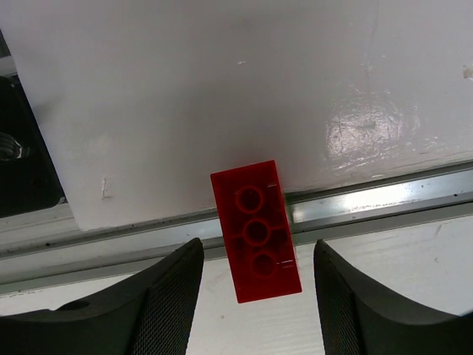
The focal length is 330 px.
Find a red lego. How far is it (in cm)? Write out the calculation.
Location: (254, 230)
Endpoints: (242, 166), (271, 297)
Apparent size = √((271 - 242)² + (297 - 166)²) = 134 px
True size ≈ 6.4 cm
Depth = focal length × true size / apparent size = 330 × 6.4 / 134 = 15.8 cm
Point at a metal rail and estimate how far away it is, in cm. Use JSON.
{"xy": [422, 199], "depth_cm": 18.1}
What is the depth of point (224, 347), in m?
0.219
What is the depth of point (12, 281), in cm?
21.2
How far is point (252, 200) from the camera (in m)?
0.158
